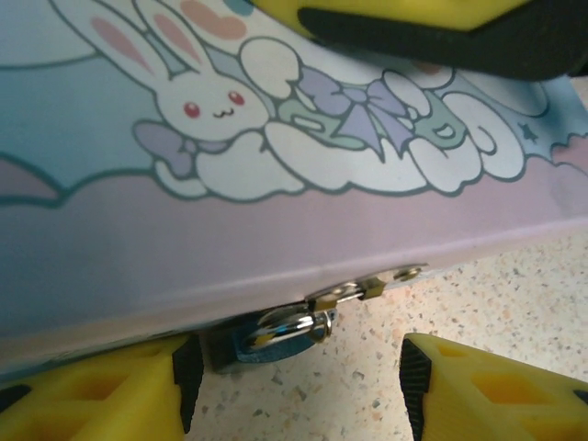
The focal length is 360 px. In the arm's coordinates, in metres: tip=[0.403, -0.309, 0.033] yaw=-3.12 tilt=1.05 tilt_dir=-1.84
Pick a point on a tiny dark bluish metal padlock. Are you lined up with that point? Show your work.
Tiny dark bluish metal padlock: pixel (276, 334)
Going straight down, the gripper lands at: (289, 354)
Error right in the image ~ -0.011 m
Error up in the image ~ 0.002 m
Image right, in the arm's axes = (cos(yaw), sin(yaw)) = (cos(-3.12), sin(-3.12)) = (-1.000, -0.022)
Image up, in the arm's axes = (-sin(yaw), cos(yaw)) = (0.022, -1.000)
Move = error right * image right + error up * image up = -0.011 * (-1.000, -0.022) + 0.002 * (0.022, -1.000) = (0.011, -0.002) m
Goal = tip + move = (0.403, -0.309) + (0.011, -0.002) = (0.414, -0.311) m
Distance to move = sqrt(0.011**2 + (-0.002)**2) = 0.011 m
Lined up (within 0.02 m)? 0.011 < 0.02, so yes
